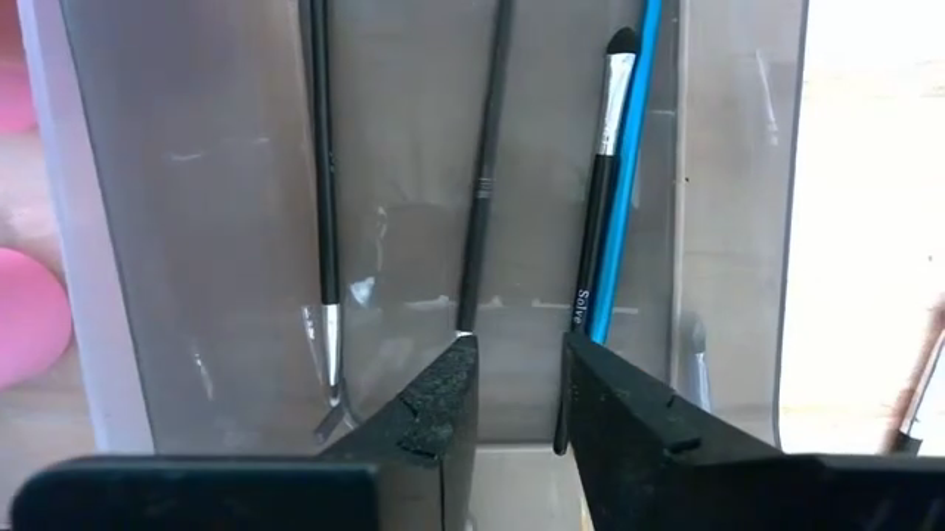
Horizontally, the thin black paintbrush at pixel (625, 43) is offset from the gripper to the right.
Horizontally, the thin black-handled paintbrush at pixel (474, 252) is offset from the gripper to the left.
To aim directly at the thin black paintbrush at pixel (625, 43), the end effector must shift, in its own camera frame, up.
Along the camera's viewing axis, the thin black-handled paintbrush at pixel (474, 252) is 16.7 centimetres out.
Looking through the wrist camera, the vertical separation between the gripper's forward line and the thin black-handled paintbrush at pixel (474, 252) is 0.4 centimetres up.
